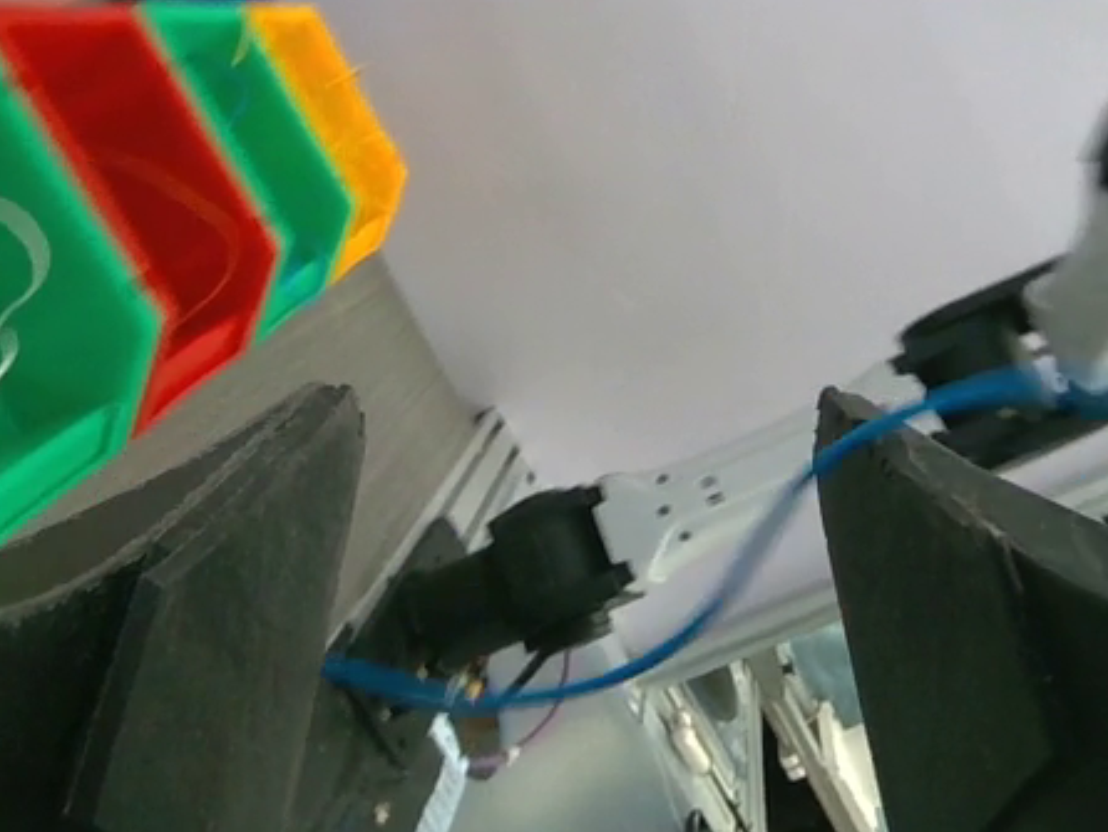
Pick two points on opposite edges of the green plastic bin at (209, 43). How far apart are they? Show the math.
True size ≈ 18.0 cm
Opposite edges: (208, 3), (316, 294)
Size in pixels = √((316 - 208)² + (294 - 3)²) = 310 px
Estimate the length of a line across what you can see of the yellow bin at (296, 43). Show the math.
True size ≈ 17.7 cm
Opposite edges: (299, 6), (377, 247)
Size in pixels = √((377 - 299)² + (247 - 6)²) = 253 px
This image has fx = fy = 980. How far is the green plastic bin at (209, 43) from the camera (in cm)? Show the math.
Distance from the camera = focal length × true size / size in pixels = 980 × 18.0 / 310 = 56.9 cm
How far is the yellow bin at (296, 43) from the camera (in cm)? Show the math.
Distance from the camera = focal length × true size / size in pixels = 980 × 17.7 / 253 = 68.6 cm
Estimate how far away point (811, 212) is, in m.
0.84
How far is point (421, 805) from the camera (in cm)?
53.1
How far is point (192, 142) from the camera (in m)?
0.48
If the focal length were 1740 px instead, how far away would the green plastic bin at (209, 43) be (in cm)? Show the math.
Distance from the camera = focal length × true size / size in pixels = 1740 × 18.0 / 310 = 101.0 cm
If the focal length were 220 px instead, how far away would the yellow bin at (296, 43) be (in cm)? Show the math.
Distance from the camera = focal length × true size / size in pixels = 220 × 17.7 / 253 = 15.4 cm
